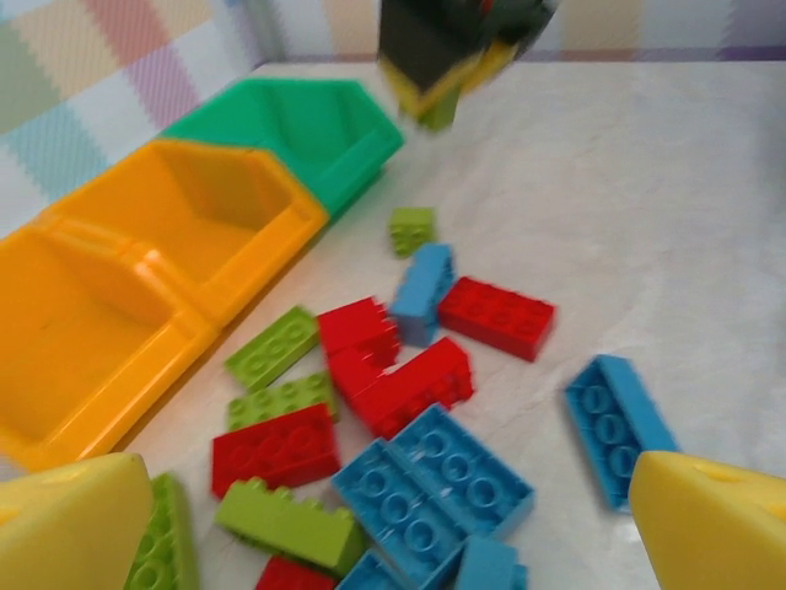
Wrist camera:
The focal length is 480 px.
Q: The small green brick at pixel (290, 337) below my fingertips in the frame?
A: no
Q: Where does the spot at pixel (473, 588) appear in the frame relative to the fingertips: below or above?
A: below
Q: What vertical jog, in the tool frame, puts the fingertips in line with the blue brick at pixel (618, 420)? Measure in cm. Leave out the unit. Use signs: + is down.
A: 7.1
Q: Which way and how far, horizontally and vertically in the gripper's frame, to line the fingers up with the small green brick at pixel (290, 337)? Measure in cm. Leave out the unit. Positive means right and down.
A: -6.2, 8.8
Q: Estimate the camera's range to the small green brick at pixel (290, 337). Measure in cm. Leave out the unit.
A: 31.1
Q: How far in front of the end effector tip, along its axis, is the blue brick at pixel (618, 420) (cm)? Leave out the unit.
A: 9.9
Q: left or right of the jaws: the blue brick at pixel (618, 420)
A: right
